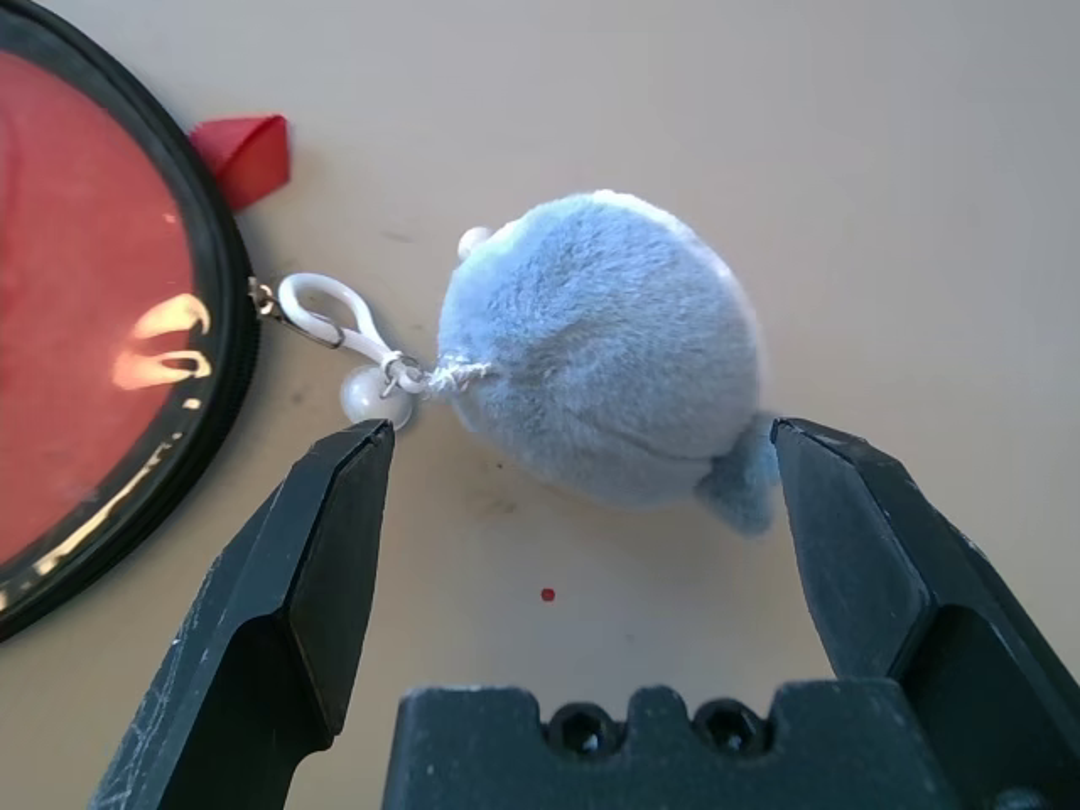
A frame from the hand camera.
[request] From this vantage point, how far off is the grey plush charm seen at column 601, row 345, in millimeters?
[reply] 131 mm
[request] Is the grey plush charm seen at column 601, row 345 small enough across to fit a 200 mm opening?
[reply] yes
